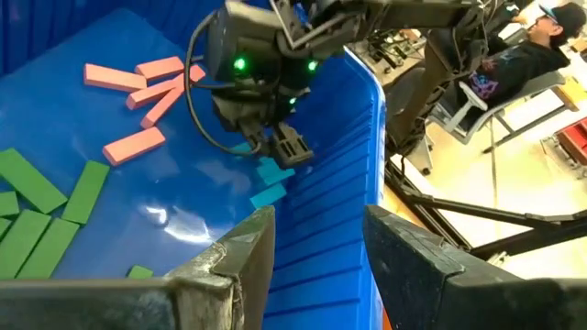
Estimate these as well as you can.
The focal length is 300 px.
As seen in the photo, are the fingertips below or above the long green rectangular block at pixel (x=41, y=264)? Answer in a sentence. The fingertips appear above the long green rectangular block at pixel (x=41, y=264) in the photo.
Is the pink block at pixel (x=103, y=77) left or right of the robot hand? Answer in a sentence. Horizontally, the pink block at pixel (x=103, y=77) is offset from the gripper to the left.
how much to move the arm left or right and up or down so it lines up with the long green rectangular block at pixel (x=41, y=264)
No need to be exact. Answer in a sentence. The in-plane displacement between the gripper axis and the long green rectangular block at pixel (x=41, y=264) amounts to 19 centimetres to the left and 8 centimetres down.
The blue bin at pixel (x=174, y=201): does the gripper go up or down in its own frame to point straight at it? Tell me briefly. Move down.
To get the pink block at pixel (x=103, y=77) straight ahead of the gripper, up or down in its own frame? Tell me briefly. Shift up.
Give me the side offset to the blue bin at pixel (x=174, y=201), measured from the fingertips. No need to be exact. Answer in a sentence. The side-to-side move that centers the gripper on the blue bin is 13 centimetres to the left.
